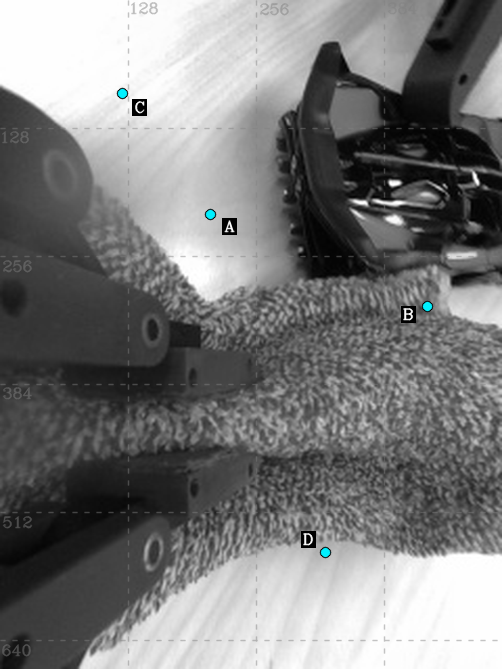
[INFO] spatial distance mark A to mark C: 4.2 centimetres.
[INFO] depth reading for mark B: 13.1 centimetres.
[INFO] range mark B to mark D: 8.5 centimetres.
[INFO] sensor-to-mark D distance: 14.4 centimetres.
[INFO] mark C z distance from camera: 13.9 centimetres.
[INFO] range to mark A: 14.6 centimetres.
